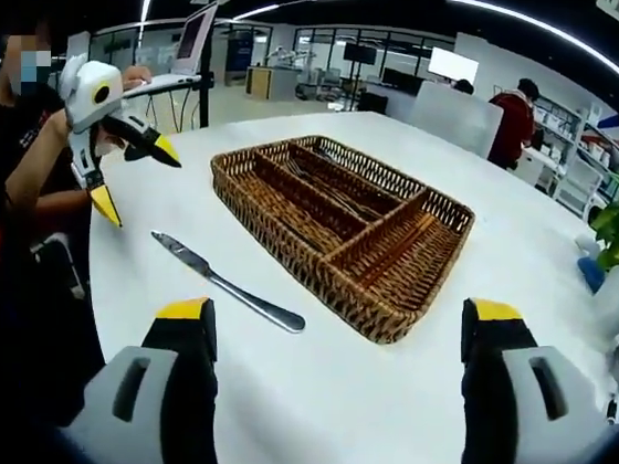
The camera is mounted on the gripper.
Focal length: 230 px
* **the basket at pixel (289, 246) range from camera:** 23.5 cm
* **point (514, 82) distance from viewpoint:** 218.8 cm
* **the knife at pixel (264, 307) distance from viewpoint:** 21.5 cm
